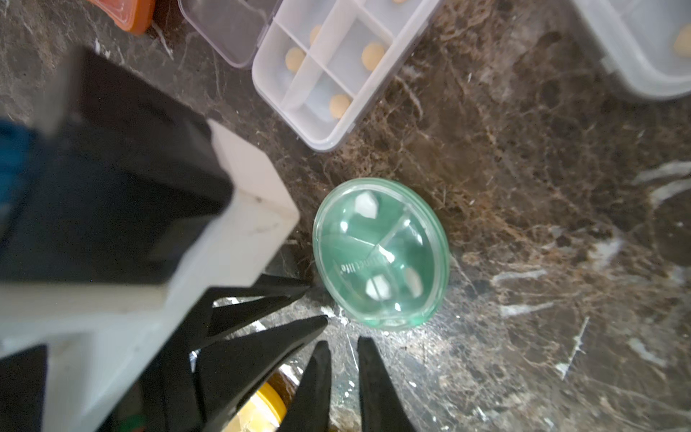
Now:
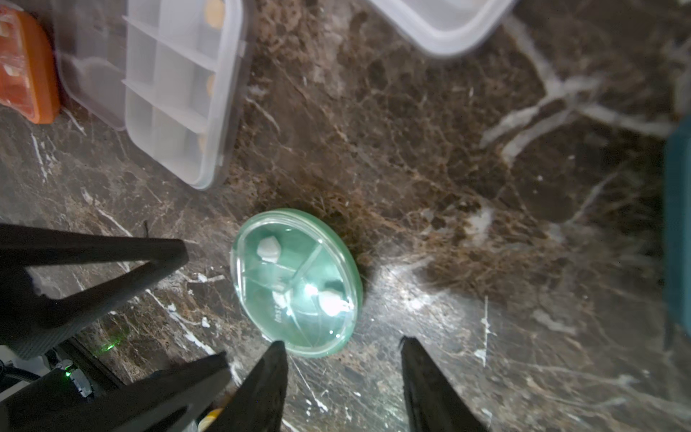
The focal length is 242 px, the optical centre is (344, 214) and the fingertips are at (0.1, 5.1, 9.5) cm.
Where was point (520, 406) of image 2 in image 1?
[585, 421]
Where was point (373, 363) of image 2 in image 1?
[442, 358]
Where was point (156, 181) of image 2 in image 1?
[248, 129]
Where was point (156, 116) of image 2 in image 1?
[304, 65]
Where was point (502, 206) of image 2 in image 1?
[633, 241]
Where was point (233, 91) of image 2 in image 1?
[395, 66]
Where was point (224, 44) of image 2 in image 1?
[413, 19]
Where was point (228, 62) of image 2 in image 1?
[407, 38]
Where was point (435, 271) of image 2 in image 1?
[544, 284]
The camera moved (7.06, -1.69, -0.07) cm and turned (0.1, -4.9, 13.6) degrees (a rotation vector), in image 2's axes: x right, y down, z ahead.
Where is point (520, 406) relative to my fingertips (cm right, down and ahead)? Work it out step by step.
Match in image 1: (585, 421)
Lens distortion: small
Without the rotation = (585, 421) rotated by (-0.1, 4.9, -13.6) degrees = (679, 372)
Shift in x = 679 - 520 = 159 px
Pixels from centre = 679 - 344 = 335 px
Depth = (focal length · move right - pixels from centre · move ahead) / shift = (242 · 7.06 - 335 · (-0.07)) / 159 = (1708.52 - (-23.45)) / 159 = 1731.97 / 159 = 10.9 cm
Right of the camera ≈ 7.9 cm
Down from the camera ≈ 8.1 cm
From the fingertips = (right, down, depth) - fingertips = (7.9, 8.1, 10.9) - (0.1, 5.1, 9.5) = (7.8, 3.0, 1.4) cm
Would the fingertips close on that exact spot? no
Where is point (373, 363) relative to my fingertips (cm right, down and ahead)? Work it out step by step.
Match in image 1: (442, 358)
Lens distortion: small
Without the rotation = (442, 358) rotated by (-0.1, 4.9, -13.6) degrees = (500, 334)
Shift in x = 500 - 373 = 127 px
Pixels from centre = 500 - 344 = 156 px
Depth = (focal length · move right - pixels from centre · move ahead) / shift = (242 · 7.06 - 156 · (-0.07)) / 127 = (1708.52 - (-10.92)) / 127 = 1719.44 / 127 = 13.5 cm
Right of the camera ≈ 1.6 cm
Down from the camera ≈ 7.8 cm
From the fingertips = (right, down, depth) - fingertips = (1.6, 7.8, 13.5) - (0.1, 5.1, 9.5) = (1.5, 2.7, 4.0) cm
Would the fingertips close on that exact spot? no
